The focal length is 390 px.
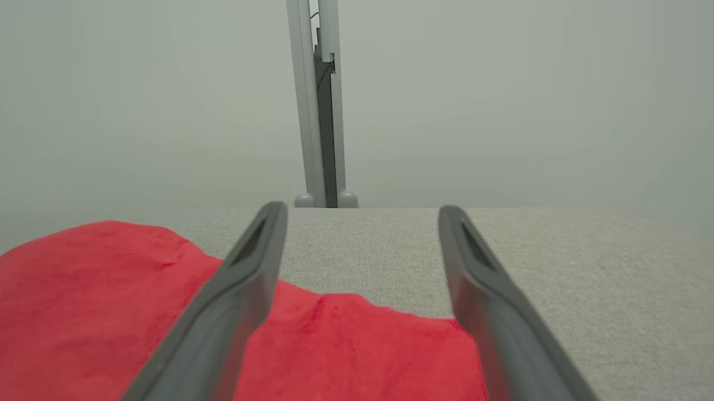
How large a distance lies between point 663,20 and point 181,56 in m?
0.782

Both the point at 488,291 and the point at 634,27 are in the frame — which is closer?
the point at 488,291

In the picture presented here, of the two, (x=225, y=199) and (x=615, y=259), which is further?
(x=225, y=199)

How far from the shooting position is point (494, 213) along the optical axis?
42.0cm

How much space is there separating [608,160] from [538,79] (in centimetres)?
20.5

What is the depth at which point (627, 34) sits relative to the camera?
58.7cm

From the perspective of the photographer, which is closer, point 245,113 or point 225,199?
point 245,113

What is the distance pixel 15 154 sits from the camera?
74.5 centimetres

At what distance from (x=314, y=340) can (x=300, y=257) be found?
0.404 feet

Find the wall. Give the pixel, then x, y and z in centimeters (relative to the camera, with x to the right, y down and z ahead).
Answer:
(574, 57), at (35.4, -23.3, 61.1)

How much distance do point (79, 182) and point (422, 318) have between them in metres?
0.796

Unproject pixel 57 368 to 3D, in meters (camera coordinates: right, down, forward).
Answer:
(-0.167, 0.094, 0.214)

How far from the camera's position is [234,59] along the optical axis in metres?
0.651

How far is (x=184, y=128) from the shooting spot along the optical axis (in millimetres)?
707

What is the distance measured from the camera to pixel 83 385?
208 millimetres

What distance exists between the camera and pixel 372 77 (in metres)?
0.658

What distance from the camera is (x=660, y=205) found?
705 mm

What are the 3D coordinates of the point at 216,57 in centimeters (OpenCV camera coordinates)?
(-23.8, -24.3, 65.1)
